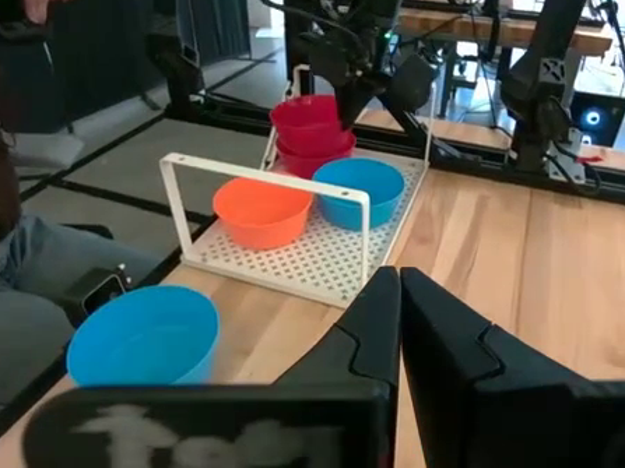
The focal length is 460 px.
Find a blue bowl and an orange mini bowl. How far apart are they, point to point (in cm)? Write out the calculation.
Blue bowl: at (141, 344), depth ≈ 41.8 cm
Orange mini bowl: at (260, 208), depth ≈ 57.6 cm
Difference in the image plane ≈ 14.7 cm
Depth difference = 57.6 - 41.8 = 15.8 cm
Total distance = sqrt(difference in the image plane^2 + depth difference^2) = sqrt(14.7^2 + 15.8^2) = 21.6 cm
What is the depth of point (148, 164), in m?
2.439
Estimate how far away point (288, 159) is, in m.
0.661
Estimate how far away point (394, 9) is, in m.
0.496
